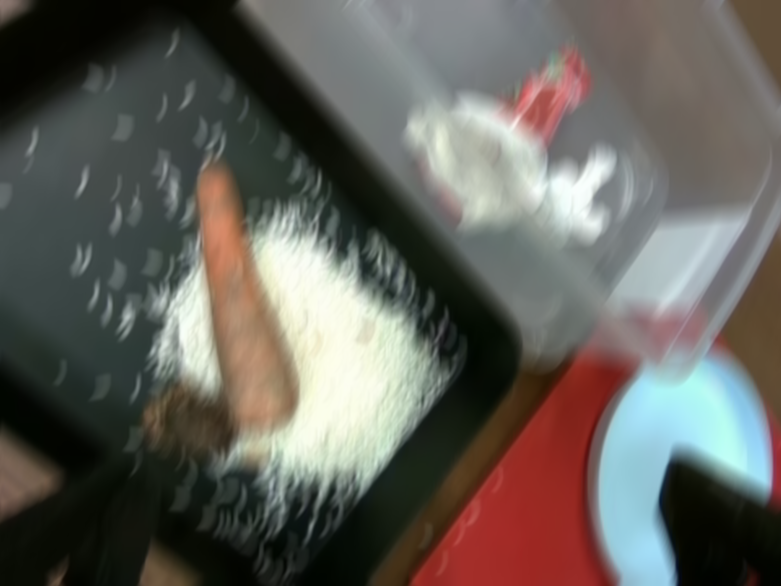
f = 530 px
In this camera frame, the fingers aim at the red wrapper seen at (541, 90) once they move up.
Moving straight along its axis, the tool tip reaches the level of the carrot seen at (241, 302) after 139 millimeters.
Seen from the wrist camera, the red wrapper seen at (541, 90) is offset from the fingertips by 80 millimeters to the right.
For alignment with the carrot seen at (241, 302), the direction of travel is left.
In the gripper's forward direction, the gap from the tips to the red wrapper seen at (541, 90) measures 269 millimeters.
